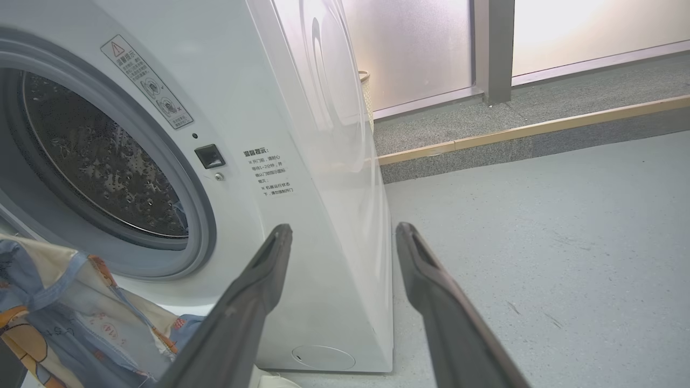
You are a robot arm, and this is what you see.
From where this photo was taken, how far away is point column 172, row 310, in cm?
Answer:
Its depth is about 43.9 centimetres.
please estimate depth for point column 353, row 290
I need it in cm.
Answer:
Estimated at 32.9 centimetres.
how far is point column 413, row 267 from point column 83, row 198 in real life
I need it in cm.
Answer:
Best guess: 59.2 centimetres.
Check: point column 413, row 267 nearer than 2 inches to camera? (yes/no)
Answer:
No.
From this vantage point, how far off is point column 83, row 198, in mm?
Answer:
Depth: 444 millimetres.
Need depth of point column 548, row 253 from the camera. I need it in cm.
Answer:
I'd estimate 60.2 centimetres.
